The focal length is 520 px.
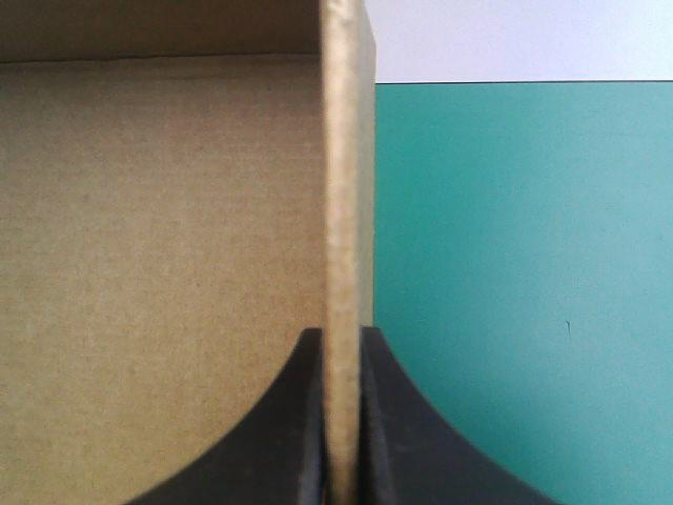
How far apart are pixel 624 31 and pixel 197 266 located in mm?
441

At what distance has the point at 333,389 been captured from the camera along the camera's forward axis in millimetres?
83

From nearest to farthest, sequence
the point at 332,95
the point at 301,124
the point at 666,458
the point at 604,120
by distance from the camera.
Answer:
the point at 332,95 < the point at 301,124 < the point at 666,458 < the point at 604,120

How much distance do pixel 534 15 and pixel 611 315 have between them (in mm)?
288

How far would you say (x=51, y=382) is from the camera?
175 millimetres

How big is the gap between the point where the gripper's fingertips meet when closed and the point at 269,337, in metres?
0.051

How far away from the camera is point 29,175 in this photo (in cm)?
17.1

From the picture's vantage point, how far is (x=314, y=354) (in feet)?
0.338

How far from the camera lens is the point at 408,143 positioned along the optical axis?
1.614ft

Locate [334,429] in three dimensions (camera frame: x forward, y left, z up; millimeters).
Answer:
(83, 0, -32)

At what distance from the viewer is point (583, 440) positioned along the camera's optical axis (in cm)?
33.0

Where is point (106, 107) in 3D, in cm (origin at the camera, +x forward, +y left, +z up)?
(16.6, 7.2, 3.8)

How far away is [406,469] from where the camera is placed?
0.067 m

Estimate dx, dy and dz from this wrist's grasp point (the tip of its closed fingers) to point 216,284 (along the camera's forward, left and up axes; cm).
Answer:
(4.5, 4.0, 1.4)

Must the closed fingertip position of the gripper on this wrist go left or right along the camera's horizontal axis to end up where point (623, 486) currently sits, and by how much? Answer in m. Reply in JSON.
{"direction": "right", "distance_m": 0.169}

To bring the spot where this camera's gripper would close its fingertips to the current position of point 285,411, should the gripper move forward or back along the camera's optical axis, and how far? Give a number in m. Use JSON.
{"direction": "back", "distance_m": 0.040}

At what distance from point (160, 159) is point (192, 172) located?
1.1 centimetres

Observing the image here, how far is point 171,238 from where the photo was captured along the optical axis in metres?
0.168

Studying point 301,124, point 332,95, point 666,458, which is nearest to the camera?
point 332,95

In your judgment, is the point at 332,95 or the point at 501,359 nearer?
the point at 332,95

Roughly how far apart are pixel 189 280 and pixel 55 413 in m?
0.065

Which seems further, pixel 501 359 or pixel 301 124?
pixel 501 359

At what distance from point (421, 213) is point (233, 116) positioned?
312 mm

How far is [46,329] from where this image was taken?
6.85 inches

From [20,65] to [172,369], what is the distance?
0.361 feet

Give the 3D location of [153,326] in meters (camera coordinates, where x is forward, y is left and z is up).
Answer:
(0.170, 0.059, -0.032)
